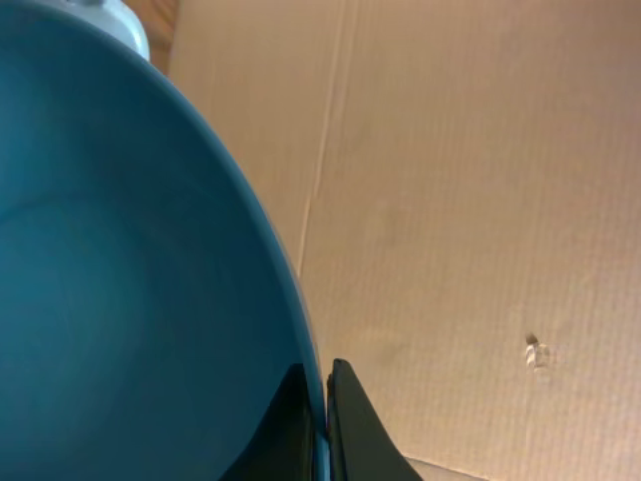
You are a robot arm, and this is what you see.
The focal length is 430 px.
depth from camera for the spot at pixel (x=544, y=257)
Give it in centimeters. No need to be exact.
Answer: 33 cm
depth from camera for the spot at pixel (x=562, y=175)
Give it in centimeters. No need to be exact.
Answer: 33 cm
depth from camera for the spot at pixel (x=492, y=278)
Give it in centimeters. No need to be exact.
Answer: 34 cm
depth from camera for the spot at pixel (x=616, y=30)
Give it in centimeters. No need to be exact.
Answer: 32 cm
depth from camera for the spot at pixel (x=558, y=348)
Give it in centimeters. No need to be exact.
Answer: 33 cm
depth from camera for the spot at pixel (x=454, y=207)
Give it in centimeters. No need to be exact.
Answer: 35 cm
